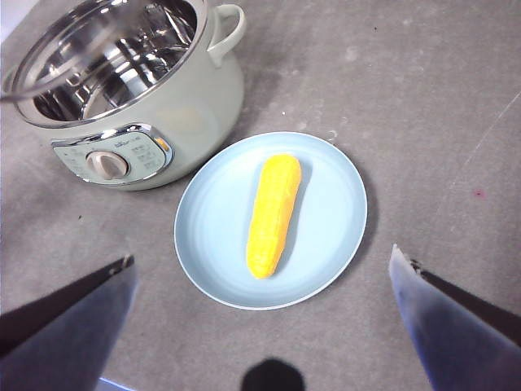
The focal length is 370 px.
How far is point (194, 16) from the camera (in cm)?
40.6
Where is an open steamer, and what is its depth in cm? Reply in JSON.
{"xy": [190, 105], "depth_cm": 37.2}
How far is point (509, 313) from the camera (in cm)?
9.3
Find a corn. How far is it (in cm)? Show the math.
Position in the image: (274, 215)
Opposite edges: (255, 277), (286, 154)
Size in pixels = sqrt((286 - 255)**2 + (277 - 154)**2) = 127 px
Real size ~ 12.9 cm
Distance = focal length * real size / size in pixels = 370 * 12.9 / 127 = 37.6 cm
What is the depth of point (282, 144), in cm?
41.6
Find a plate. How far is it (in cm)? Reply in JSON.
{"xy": [330, 175], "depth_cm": 38.8}
